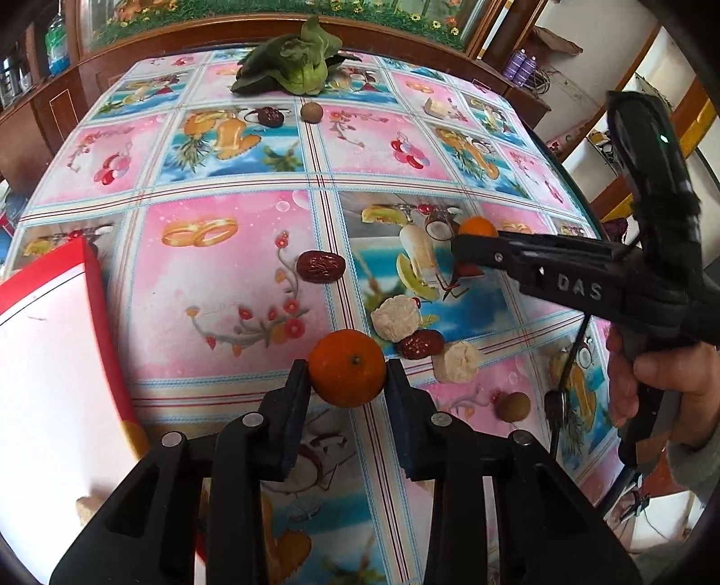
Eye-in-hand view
**If the image is read out row by row starting from the top, is the orange at (346,364) reached after the dark date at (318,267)?**
Yes.

**If you rotated this photo by 180 degrees, would the dark date be the lower of the two, compared with the orange at (346,364)?**
Yes.

**Towing the dark date and the orange at (346,364) away from the lens together, is the orange at (346,364) the trailing one?**
Yes.

